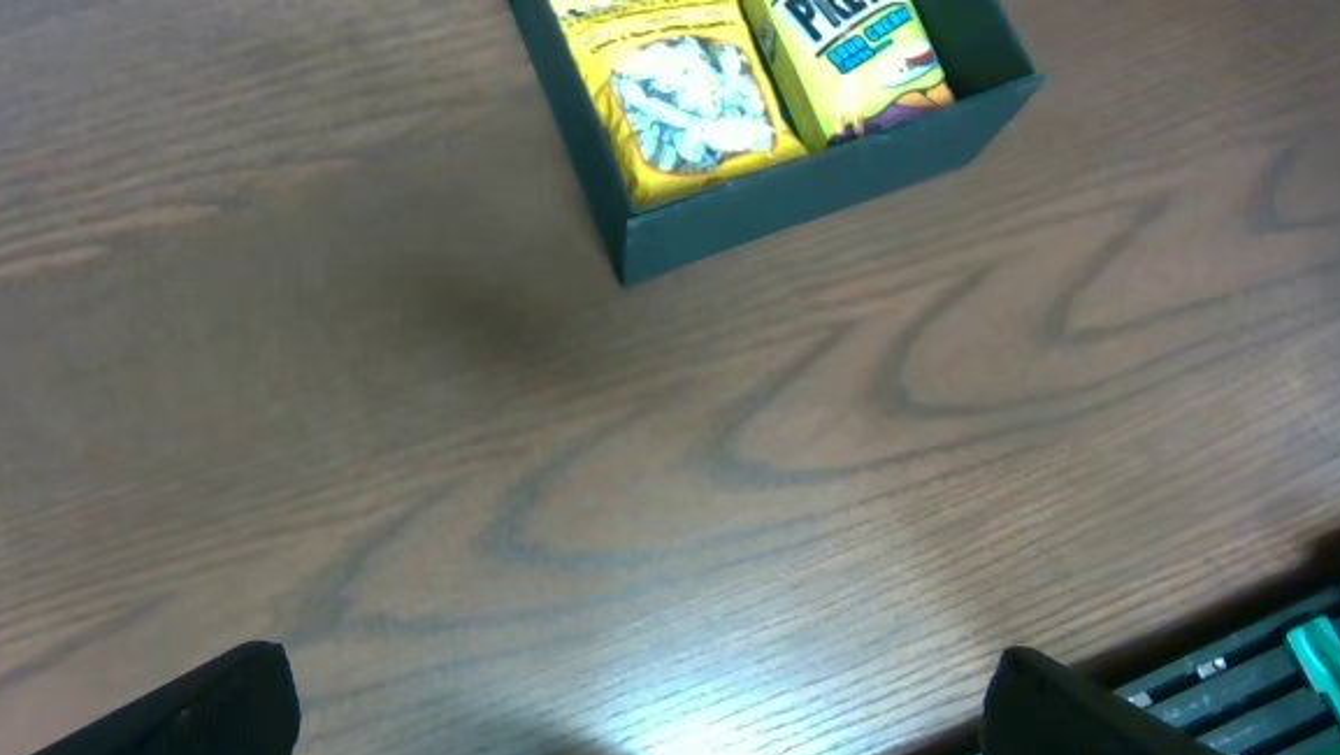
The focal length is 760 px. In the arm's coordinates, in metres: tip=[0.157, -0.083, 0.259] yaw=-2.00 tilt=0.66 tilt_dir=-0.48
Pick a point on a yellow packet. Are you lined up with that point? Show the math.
Yellow packet: at (665, 54)
Where the gripper would land, going straight down: (609, 604)
Offset right in the image ≈ 0.024 m
Offset up in the image ≈ 0.267 m
Image right, in the arm's axes = (cos(yaw), sin(yaw)) = (cos(-2.00), sin(-2.00)) = (-0.416, -0.909)
Image up, in the arm's axes = (-sin(yaw), cos(yaw)) = (0.909, -0.416)
Move = offset right × image right + offset up × image up = 0.024 × (-0.416, -0.909) + 0.267 × (0.909, -0.416) = (0.233, -0.133) m
Target = tip + move = (0.157, -0.083) + (0.233, -0.133) = (0.390, -0.216) m
Distance to move = √(0.233² + (-0.133)²) = 0.268 m
Lined up (within 0.02 m)? 0.268 ≥ 0.02, so no
